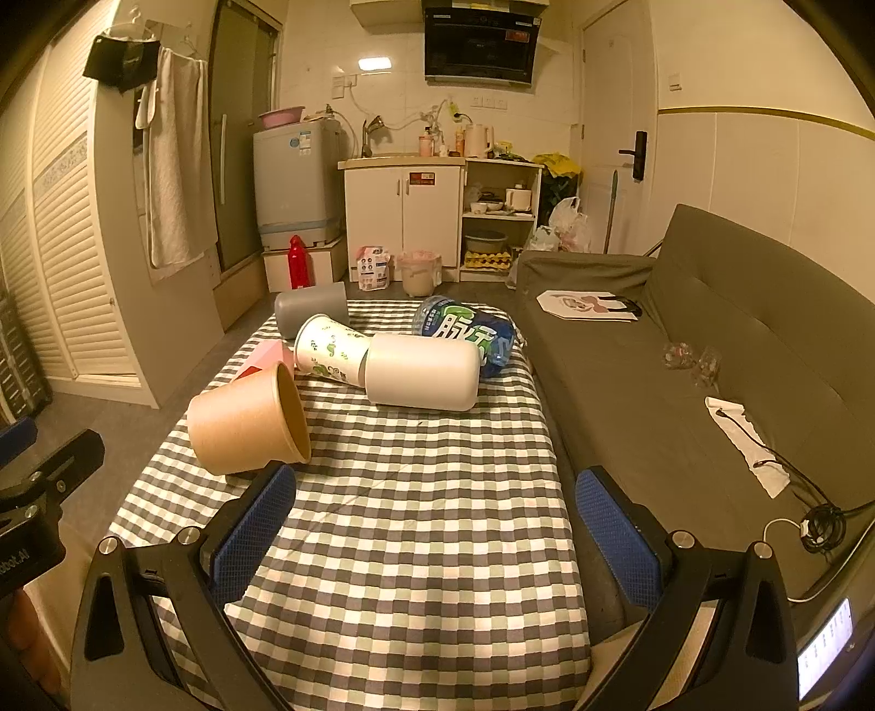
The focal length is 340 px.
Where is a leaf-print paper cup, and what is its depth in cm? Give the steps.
Position in the image: (329, 349)
Edge pixels: (326, 377), (339, 323)
Apparent size = √((339 - 326)² + (377 - 323)²) = 56 px
Physical size ≈ 6.0 cm
Depth = focal length · physical size / apparent size = 340 · 6.0 / 56 = 36.4 cm
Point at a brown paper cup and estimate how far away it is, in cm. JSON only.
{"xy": [247, 423], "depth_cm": 21.6}
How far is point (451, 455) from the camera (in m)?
0.283
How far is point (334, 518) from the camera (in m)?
0.226
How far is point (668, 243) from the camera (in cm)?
95.1
